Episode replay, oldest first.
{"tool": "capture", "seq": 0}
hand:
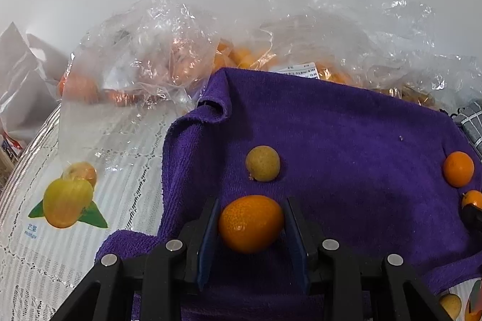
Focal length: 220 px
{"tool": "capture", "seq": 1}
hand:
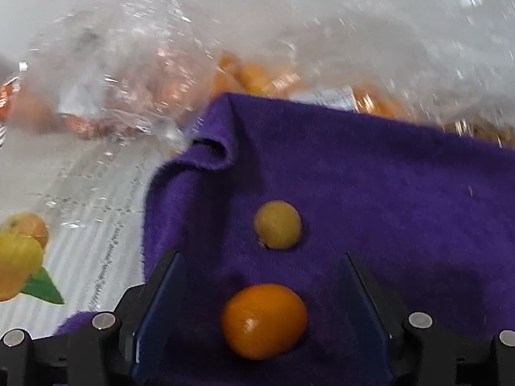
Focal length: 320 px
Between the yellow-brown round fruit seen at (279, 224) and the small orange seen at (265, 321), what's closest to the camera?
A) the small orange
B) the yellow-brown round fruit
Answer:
A)
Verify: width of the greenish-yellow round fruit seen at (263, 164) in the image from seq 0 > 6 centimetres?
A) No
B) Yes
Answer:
A)
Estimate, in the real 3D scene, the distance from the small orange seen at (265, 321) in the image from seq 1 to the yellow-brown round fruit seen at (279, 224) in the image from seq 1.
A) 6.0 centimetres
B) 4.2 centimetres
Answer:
A)
